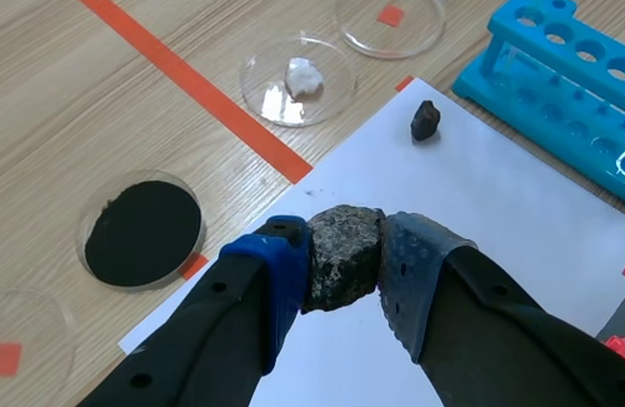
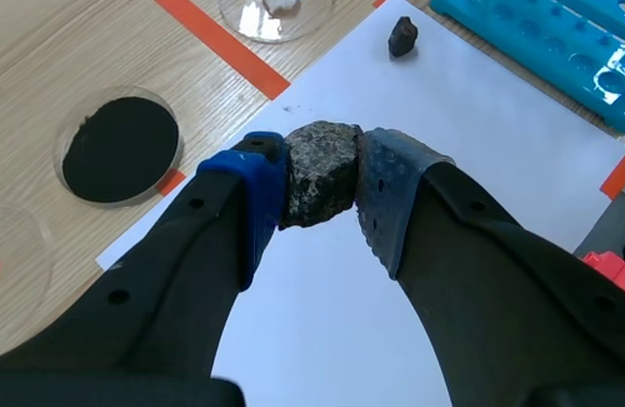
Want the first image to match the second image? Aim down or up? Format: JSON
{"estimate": "down"}
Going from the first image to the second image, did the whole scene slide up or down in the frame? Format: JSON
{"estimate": "up"}
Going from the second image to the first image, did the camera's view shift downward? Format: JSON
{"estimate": "no"}
